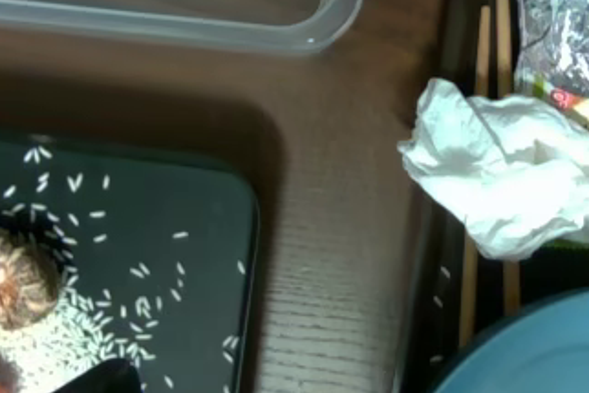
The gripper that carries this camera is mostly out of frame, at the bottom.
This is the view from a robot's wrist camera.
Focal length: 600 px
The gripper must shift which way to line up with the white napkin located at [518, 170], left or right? Right.
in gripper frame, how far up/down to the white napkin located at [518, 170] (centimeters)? Down 3.3 cm.
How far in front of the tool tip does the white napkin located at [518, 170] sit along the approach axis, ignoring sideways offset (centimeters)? ~15.0 cm.
